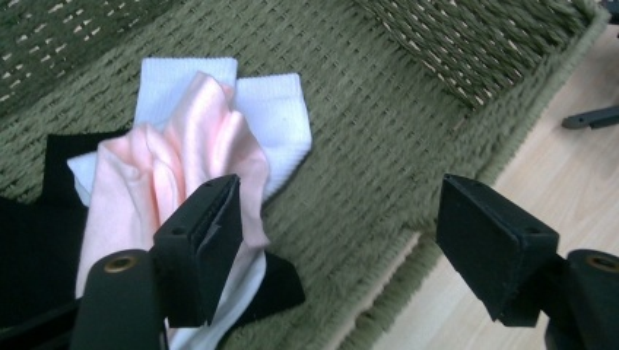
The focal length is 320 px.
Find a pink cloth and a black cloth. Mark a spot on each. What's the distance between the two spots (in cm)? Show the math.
Pink cloth: at (189, 146), depth ≈ 16.8 cm
Black cloth: at (29, 241), depth ≈ 18.2 cm
Difference across the image ≈ 11.2 cm
Depth difference = 18.2 − 16.8 = 1.4 cm
Distance = √(difference across the image² + depth difference²) = √(11.2² + 1.4²) = 11.3 cm
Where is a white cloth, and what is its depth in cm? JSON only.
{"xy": [273, 110], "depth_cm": 24.0}
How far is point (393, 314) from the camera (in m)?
0.120
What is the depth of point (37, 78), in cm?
22.1
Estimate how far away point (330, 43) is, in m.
0.269
